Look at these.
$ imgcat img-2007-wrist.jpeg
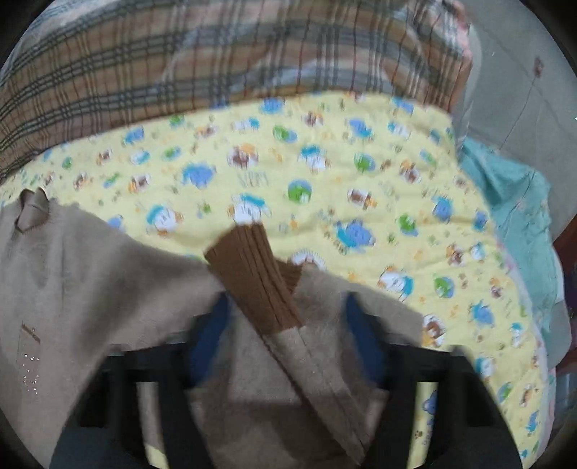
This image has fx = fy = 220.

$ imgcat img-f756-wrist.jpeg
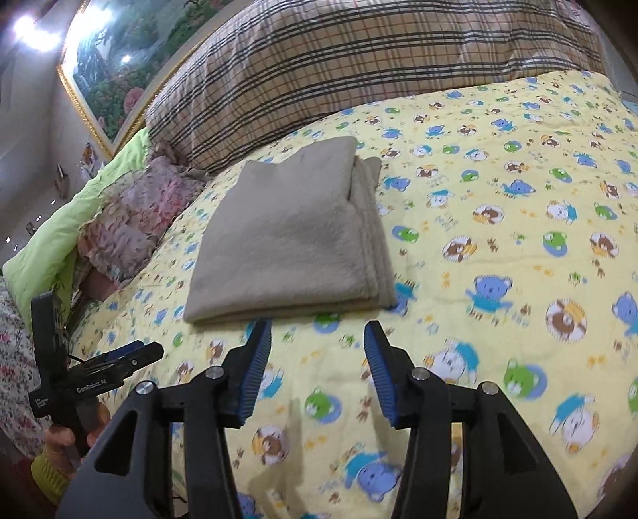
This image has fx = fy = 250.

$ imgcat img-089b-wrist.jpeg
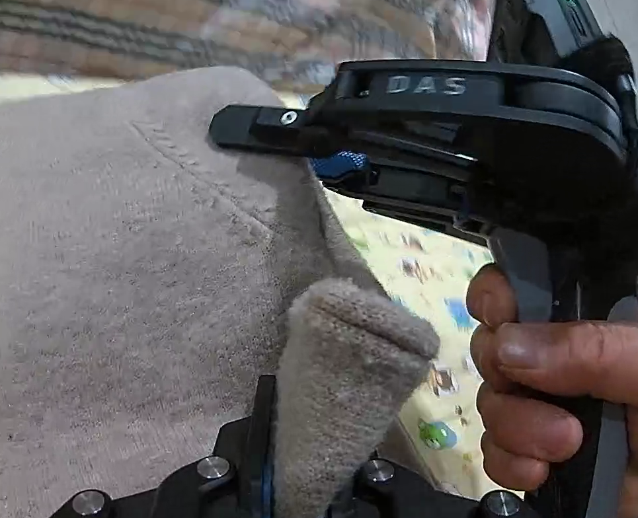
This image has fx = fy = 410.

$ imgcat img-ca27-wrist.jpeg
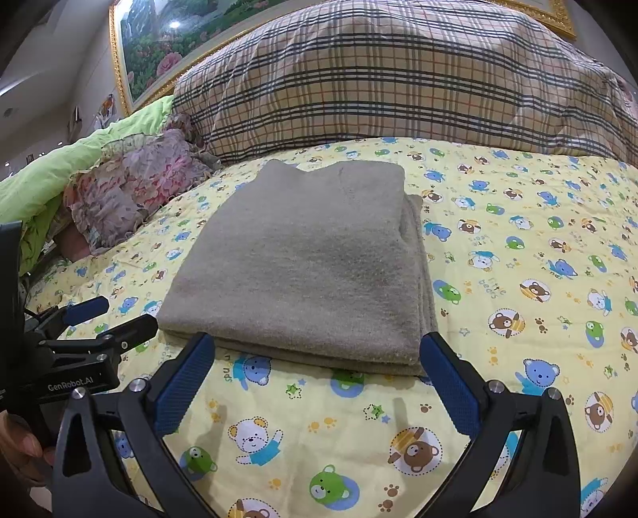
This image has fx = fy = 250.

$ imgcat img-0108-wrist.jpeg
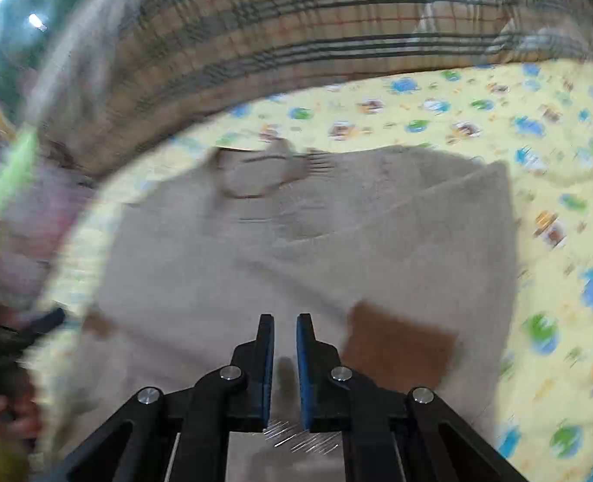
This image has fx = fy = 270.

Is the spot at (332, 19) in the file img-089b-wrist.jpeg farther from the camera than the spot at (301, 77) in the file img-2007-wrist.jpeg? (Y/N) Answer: Y
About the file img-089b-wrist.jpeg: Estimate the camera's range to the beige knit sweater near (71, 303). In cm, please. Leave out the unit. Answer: 12.4
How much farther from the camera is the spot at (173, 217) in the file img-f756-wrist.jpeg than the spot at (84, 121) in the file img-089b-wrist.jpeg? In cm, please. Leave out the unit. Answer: 44.0
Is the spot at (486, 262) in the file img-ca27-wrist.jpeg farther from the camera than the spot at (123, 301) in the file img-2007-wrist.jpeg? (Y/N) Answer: Y
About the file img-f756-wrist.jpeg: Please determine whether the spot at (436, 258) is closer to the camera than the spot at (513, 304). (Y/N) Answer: N
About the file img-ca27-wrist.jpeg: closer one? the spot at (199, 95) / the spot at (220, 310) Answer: spot at (220, 310)
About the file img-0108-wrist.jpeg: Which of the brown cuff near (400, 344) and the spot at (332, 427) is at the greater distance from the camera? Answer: brown cuff near (400, 344)
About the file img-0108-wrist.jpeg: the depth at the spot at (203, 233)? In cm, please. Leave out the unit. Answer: 25.8
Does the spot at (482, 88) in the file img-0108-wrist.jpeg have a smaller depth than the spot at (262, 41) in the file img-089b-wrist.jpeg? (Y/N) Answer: Y
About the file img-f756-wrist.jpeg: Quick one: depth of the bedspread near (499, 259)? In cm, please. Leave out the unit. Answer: 15.0
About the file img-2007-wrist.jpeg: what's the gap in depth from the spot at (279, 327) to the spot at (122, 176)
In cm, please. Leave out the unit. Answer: 10.4
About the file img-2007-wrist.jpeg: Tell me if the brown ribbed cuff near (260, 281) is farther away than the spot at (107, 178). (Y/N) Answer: N
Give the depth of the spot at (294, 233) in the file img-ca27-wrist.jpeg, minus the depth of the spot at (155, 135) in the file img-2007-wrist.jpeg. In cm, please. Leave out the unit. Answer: -4.5
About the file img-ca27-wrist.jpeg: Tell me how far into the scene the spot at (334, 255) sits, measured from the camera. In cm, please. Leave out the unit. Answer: 17.8
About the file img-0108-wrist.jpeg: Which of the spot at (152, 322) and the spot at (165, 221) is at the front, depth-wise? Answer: spot at (152, 322)
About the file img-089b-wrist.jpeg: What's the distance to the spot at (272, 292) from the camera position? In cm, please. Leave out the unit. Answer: 15.4
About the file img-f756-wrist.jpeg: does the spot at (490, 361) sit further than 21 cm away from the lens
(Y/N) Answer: N
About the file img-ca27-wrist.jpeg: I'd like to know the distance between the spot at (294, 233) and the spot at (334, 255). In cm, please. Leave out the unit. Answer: 4.1
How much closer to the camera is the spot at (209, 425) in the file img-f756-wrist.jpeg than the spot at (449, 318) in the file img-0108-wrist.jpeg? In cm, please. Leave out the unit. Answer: 7.7
